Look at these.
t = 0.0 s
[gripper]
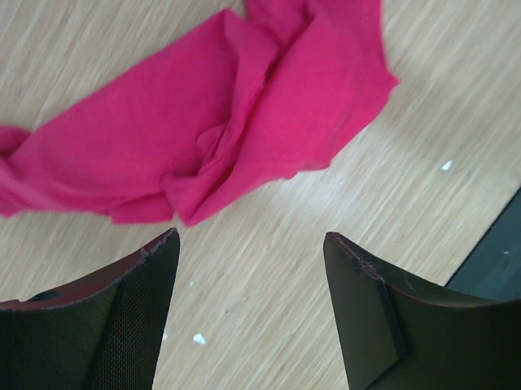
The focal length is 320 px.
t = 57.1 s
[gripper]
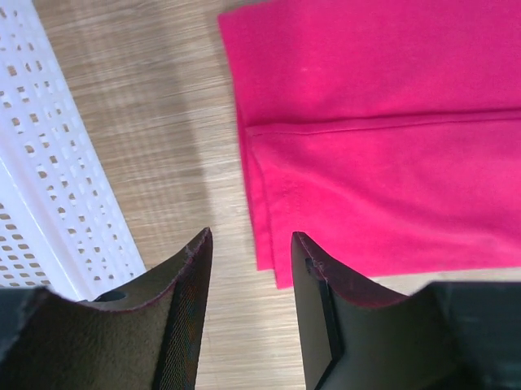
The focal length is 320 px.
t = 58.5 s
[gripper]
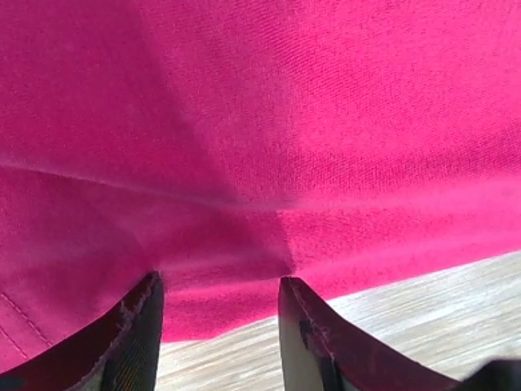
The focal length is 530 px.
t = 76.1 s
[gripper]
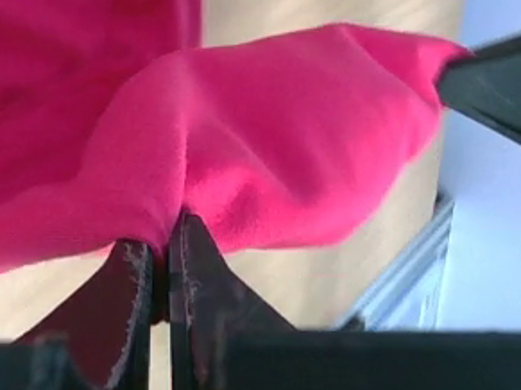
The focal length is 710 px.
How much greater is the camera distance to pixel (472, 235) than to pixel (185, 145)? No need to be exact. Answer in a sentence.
The front-to-back separation from pixel (185, 145) back to pixel (472, 235) is 681mm.

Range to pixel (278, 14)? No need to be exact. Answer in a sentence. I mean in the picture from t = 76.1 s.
By my estimate, pixel (278, 14) is 424mm from the camera.

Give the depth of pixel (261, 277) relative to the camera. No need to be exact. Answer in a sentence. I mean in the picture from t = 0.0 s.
Seen from the camera, pixel (261, 277) lies at a depth of 365mm.

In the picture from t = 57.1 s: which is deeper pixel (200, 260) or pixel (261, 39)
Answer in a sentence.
Comparing pixel (261, 39) and pixel (200, 260), the more distant object is pixel (261, 39).

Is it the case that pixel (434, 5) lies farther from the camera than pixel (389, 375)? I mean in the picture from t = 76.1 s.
Yes.

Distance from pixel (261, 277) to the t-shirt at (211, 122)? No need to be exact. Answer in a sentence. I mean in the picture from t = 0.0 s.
Between the t-shirt at (211, 122) and pixel (261, 277), the distance is 180mm.

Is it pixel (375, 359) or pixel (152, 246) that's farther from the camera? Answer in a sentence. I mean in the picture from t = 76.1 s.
In terms of distance to the camera, between pixel (375, 359) and pixel (152, 246) the larger belongs to pixel (152, 246).

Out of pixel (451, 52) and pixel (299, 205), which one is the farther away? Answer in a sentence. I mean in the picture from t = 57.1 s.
For pixel (451, 52) versus pixel (299, 205), the deeper object is pixel (299, 205).

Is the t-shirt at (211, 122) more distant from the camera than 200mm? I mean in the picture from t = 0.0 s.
Yes.

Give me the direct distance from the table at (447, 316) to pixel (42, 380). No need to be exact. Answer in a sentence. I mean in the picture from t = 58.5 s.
The real-world distance between the table at (447, 316) and pixel (42, 380) is approximately 157mm.

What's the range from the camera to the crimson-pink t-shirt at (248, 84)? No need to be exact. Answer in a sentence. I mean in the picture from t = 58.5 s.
Looking through the camera, the crimson-pink t-shirt at (248, 84) is about 117mm away.

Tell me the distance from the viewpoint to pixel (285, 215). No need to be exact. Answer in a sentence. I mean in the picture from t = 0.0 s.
Looking through the camera, pixel (285, 215) is about 354mm away.

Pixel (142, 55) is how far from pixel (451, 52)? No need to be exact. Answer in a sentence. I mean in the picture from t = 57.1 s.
The distance of pixel (451, 52) from pixel (142, 55) is about 175mm.

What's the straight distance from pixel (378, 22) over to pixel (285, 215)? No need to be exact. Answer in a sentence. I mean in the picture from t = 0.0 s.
The vector from pixel (378, 22) to pixel (285, 215) has a length of 217mm.

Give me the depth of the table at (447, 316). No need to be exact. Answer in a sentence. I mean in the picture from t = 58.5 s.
Seen from the camera, the table at (447, 316) lies at a depth of 192mm.

